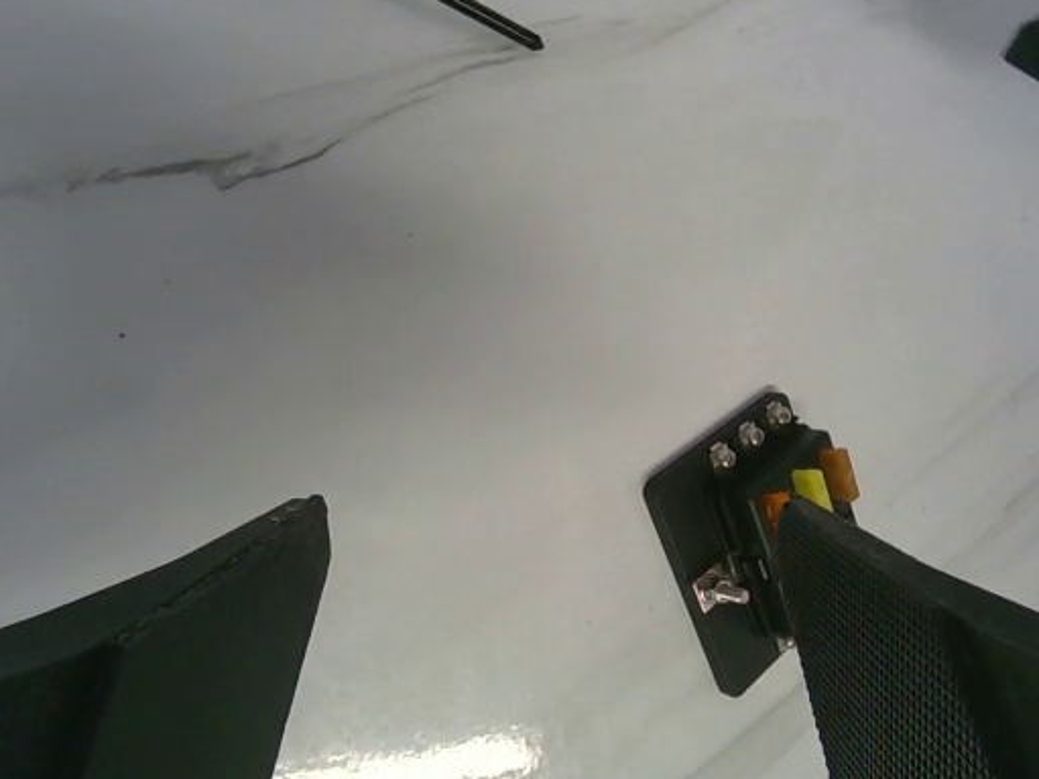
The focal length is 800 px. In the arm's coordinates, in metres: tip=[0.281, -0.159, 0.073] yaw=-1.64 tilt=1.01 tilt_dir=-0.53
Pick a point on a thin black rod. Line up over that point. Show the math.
Thin black rod: at (466, 11)
Going straight down, the gripper lands at: (380, 479)
Error right in the picture ≈ 0.022 m
Error up in the picture ≈ 0.124 m
Picture right, in the arm's axes = (cos(yaw), sin(yaw)) = (cos(-1.64), sin(-1.64)) = (-0.069, -0.998)
Picture up, in the arm's axes = (-sin(yaw), cos(yaw)) = (0.998, -0.069)
Move = error right · picture right + error up · picture up = 0.022 · (-0.069, -0.998) + 0.124 · (0.998, -0.069) = (0.122, -0.031) m
New position = tip + move = (0.281, -0.159) + (0.122, -0.031) = (0.403, -0.190) m
Length of the move = √(0.122² + (-0.031)²) = 0.126 m
Lined up before the move (within 0.02 m)? 0.126 ≥ 0.02, so no
